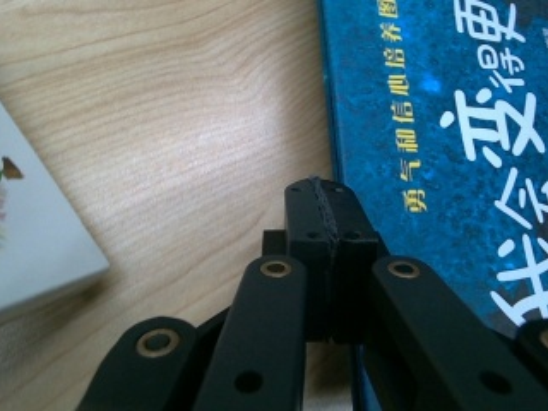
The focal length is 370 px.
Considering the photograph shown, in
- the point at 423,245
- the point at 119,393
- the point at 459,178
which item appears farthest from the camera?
the point at 459,178

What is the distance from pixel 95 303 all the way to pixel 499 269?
124 mm

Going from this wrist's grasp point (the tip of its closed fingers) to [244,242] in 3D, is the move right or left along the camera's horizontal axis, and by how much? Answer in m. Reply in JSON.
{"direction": "left", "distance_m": 0.021}

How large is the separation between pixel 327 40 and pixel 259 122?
0.119 feet

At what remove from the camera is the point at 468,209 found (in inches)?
5.16

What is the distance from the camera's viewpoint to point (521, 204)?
5.47 inches

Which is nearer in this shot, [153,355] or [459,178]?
[153,355]

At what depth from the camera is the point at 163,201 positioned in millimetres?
118

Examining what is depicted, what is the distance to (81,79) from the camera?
120 millimetres

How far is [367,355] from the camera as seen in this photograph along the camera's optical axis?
3.21 inches

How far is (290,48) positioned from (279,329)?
0.378 feet

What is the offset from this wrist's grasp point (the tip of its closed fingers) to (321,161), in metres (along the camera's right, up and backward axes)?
(0.005, 0.017, -0.021)

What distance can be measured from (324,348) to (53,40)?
13.2cm

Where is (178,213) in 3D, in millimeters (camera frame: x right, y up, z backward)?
(-30, -2, -118)

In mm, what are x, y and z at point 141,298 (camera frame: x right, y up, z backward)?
(-39, -28, -110)

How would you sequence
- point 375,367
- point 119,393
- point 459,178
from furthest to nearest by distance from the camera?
point 459,178, point 375,367, point 119,393

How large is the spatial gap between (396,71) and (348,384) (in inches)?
4.24

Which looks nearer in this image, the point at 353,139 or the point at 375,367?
the point at 375,367

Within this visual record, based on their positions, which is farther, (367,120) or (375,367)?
(367,120)

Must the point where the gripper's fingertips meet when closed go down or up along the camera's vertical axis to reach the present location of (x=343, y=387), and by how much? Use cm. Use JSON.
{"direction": "down", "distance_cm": 5.7}

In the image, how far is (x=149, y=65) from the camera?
0.415 feet

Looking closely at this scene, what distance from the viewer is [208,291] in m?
0.115

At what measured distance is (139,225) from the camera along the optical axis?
0.375ft

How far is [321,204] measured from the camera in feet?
0.313

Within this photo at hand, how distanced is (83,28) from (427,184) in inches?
4.91

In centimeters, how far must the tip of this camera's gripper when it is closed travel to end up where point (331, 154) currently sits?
2.3

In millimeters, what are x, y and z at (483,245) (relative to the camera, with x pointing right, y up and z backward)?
(72, -14, -126)
